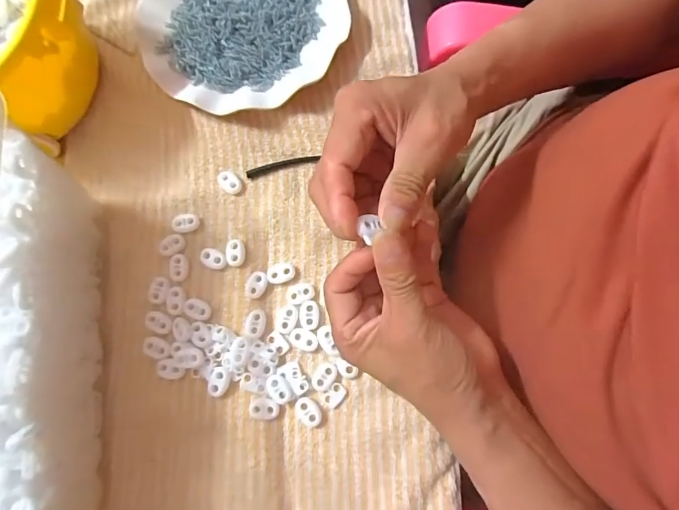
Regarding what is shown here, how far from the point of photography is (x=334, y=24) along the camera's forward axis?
1.283 feet

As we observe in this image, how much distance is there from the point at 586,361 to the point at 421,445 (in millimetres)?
130

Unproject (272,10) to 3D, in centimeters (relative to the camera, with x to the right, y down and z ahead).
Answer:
(-6.1, -22.2, 39.6)

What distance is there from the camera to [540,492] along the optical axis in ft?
0.834

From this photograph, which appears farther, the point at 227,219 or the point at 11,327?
the point at 227,219

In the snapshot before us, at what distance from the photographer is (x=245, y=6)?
39.7cm

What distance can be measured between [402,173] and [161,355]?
0.769 ft

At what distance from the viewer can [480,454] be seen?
25.4cm

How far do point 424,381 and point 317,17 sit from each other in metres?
0.331

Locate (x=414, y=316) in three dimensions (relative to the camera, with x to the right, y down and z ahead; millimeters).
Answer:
(41, 34, 239)

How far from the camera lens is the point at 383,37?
0.393m

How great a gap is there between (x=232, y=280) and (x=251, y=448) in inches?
5.10

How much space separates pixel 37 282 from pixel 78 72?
18.8cm

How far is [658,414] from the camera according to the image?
0.223 m

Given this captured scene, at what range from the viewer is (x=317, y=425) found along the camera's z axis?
32.5cm

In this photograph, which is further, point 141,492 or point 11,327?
point 141,492

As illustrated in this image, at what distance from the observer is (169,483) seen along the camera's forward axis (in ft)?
1.062

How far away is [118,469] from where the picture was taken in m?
0.324

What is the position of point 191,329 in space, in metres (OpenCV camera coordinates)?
(-0.116, 0.058, 0.342)

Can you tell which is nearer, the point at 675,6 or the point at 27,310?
the point at 27,310

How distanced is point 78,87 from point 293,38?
0.186 meters
